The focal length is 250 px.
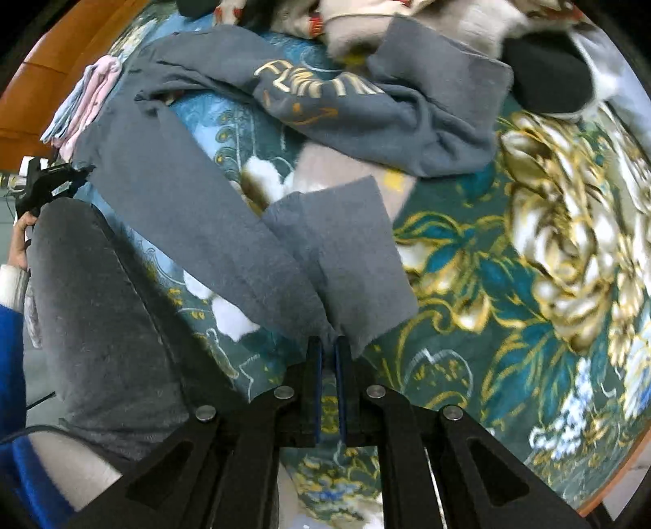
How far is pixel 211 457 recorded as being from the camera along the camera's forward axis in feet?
0.149

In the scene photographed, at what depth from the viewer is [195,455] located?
43 mm

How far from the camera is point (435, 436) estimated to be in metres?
0.057
